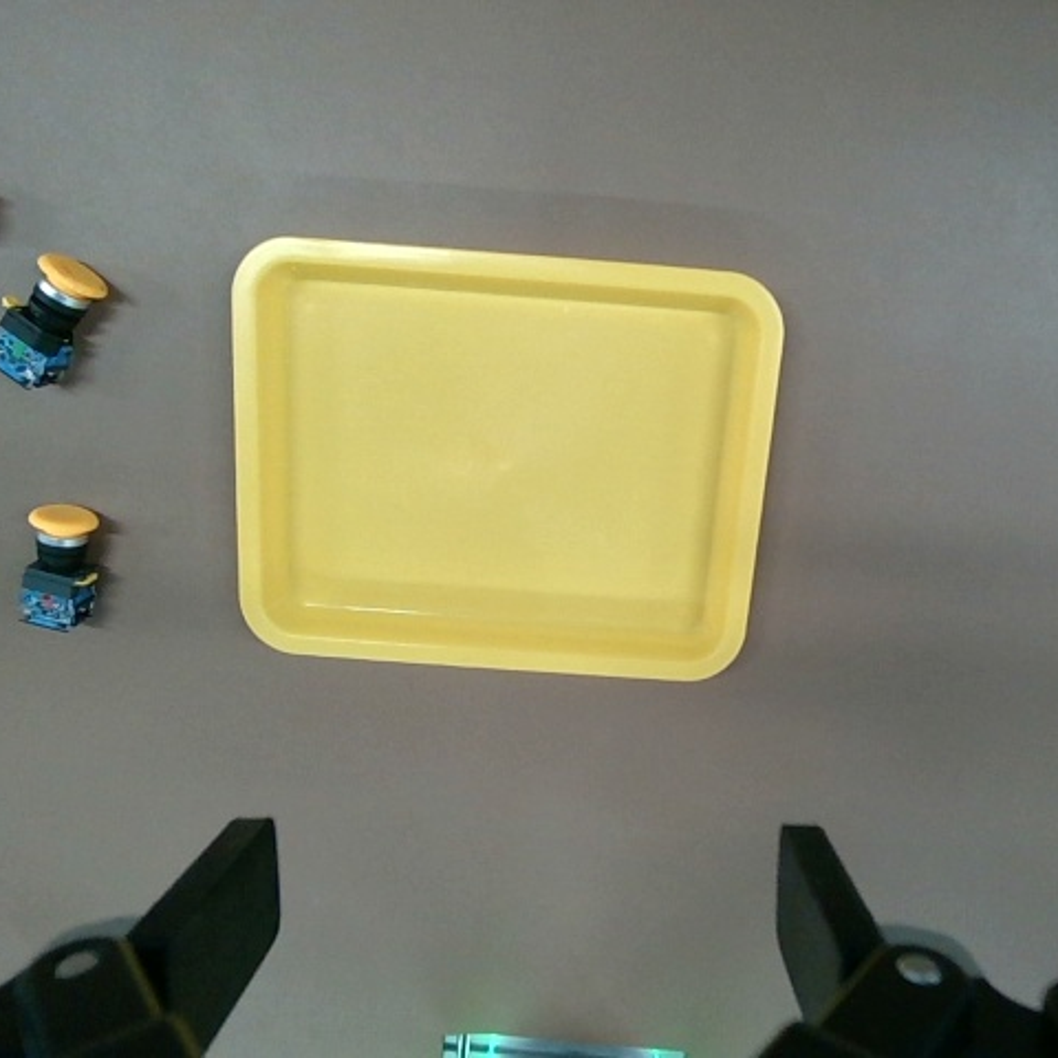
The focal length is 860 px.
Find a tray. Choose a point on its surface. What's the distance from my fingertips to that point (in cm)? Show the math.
Where the fingertips would meet: pixel (537, 843), depth ≈ 16.4 cm
Tray: pixel (503, 452), depth ≈ 56.4 cm
Ahead = object depth - fingertip depth = 56.4 - 16.4 = 40.0 cm
Right of the fingertips ≈ -4.9 cm
Down from the fingertips ≈ -11.2 cm
Distance = √(ahead² + right² + down²) = √(40.0² + (-4.9)² + (-11.2)²) = 41.8 cm
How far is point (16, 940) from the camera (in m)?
0.652
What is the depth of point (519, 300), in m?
0.540
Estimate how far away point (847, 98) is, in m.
0.510
